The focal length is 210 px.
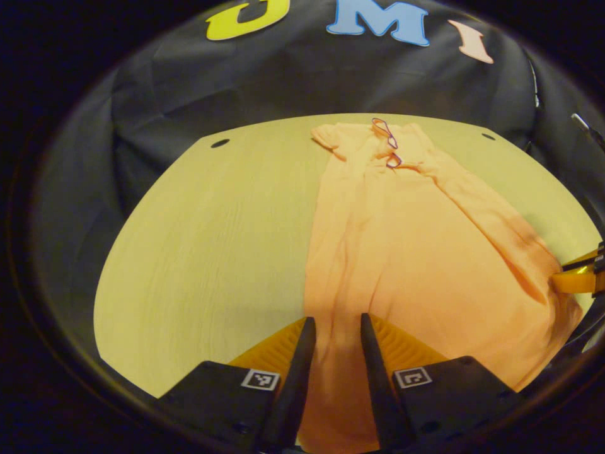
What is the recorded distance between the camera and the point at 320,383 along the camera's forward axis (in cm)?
10.9

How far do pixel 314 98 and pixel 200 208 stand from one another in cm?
53.0

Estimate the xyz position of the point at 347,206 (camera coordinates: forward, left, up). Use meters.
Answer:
(0.234, -0.053, 0.028)

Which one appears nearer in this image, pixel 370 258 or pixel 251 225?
pixel 370 258

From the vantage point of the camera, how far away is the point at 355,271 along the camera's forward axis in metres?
0.173

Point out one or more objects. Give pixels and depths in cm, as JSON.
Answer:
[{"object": "pale wooden table", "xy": [209, 239], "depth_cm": 23.8}, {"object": "orange shirt", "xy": [423, 252], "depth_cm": 17.4}, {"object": "dark-edged collar", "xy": [387, 133], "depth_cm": 32.4}]

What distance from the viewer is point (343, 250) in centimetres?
19.2

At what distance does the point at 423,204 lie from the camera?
0.219m

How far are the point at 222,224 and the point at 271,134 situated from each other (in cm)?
34.8

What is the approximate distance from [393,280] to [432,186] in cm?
18.0

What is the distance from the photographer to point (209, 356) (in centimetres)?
13.6

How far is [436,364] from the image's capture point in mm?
54

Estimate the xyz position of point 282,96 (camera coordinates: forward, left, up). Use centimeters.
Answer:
(52.6, 8.5, 47.6)

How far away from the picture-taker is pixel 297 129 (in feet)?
1.557

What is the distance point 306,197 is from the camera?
0.864 ft

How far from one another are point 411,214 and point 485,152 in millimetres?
409

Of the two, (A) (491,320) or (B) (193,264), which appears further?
(B) (193,264)
